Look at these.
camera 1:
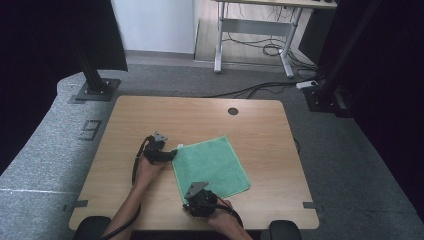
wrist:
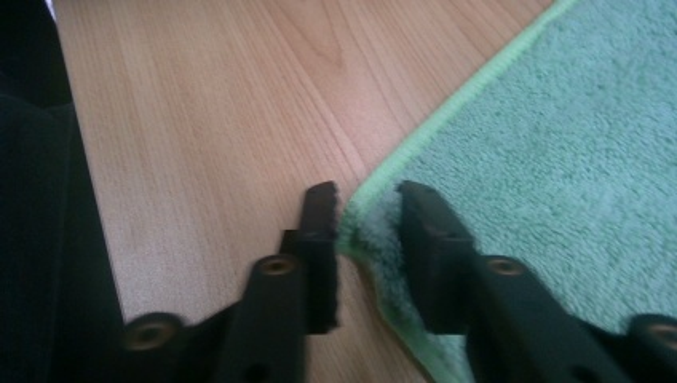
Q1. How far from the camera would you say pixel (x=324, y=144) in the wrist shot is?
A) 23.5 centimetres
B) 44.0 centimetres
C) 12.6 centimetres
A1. C) 12.6 centimetres

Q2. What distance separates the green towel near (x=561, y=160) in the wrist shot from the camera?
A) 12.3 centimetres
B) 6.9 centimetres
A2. A) 12.3 centimetres

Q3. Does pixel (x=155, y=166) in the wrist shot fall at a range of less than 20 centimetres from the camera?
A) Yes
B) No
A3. A) Yes

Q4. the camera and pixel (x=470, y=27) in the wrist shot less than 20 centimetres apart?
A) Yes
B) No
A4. A) Yes

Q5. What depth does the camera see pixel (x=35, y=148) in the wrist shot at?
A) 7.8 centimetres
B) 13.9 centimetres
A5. B) 13.9 centimetres

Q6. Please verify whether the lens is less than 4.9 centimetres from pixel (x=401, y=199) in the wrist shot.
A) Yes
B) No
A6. B) No

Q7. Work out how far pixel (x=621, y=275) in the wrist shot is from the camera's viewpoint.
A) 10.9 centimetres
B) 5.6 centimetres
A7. A) 10.9 centimetres

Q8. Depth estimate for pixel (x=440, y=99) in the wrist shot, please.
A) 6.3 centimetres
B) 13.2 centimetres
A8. B) 13.2 centimetres

